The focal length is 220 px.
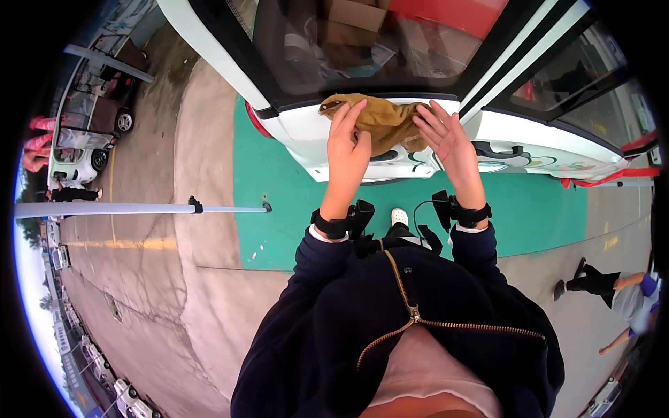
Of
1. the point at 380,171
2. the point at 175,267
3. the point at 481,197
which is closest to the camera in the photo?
the point at 481,197

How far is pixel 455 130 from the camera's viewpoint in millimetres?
277

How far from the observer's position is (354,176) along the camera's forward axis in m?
0.302

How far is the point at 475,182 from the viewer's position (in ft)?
0.938

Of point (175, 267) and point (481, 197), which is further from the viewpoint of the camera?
point (175, 267)

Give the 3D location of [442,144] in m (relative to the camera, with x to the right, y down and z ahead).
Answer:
(0.177, -0.139, 0.327)

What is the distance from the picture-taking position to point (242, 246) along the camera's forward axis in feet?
5.137

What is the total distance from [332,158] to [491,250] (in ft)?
1.054

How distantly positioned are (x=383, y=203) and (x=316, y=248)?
1.062m

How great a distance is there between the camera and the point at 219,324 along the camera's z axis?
1686 mm

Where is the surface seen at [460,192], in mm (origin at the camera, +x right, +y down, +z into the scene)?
(200, -53, 317)

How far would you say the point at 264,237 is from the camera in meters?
1.549

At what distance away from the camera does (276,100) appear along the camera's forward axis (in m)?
0.329

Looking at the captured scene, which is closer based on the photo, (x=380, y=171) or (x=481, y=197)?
(x=481, y=197)

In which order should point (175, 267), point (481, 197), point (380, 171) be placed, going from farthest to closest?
point (175, 267) → point (380, 171) → point (481, 197)

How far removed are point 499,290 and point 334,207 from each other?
262 mm

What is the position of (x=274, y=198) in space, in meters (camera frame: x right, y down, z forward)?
(-0.477, -0.184, 1.483)

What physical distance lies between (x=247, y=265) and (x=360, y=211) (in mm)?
1493

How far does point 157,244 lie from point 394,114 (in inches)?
104.18

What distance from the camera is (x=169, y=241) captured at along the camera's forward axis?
172.9cm

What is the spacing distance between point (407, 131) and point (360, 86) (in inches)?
5.17

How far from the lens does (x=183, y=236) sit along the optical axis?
5.589 ft
